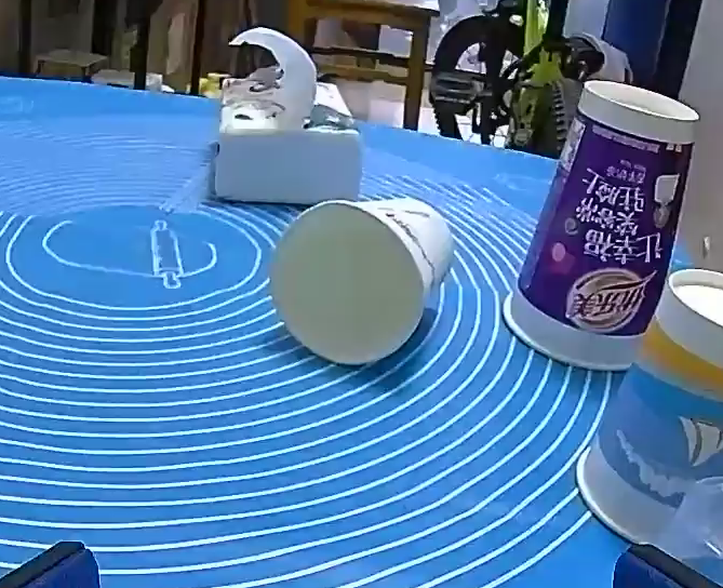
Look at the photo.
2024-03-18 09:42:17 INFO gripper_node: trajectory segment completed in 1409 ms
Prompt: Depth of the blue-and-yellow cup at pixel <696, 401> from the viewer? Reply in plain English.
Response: In camera coordinates, the blue-and-yellow cup at pixel <696, 401> has a depth of 9.4 inches.

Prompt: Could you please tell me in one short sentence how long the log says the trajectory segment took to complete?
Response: The trajectory segment took 1409 ms to complete.

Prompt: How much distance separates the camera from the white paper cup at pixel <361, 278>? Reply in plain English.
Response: In camera coordinates, the white paper cup at pixel <361, 278> has a depth of 12.6 inches.

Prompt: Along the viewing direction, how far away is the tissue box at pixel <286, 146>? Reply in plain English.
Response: The tissue box at pixel <286, 146> appears at a camera distance of 18.6 inches.

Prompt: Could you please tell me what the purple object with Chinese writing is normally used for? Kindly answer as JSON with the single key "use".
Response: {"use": "holding drinks"}

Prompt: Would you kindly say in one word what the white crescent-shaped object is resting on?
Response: Box

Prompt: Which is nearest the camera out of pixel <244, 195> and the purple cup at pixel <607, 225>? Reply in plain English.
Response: When pixel <244, 195> and the purple cup at pixel <607, 225> are compared by distance to the camera, the closer is the purple cup at pixel <607, 225>.

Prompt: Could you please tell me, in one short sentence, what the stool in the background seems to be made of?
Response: The stool seems to be made of wood.

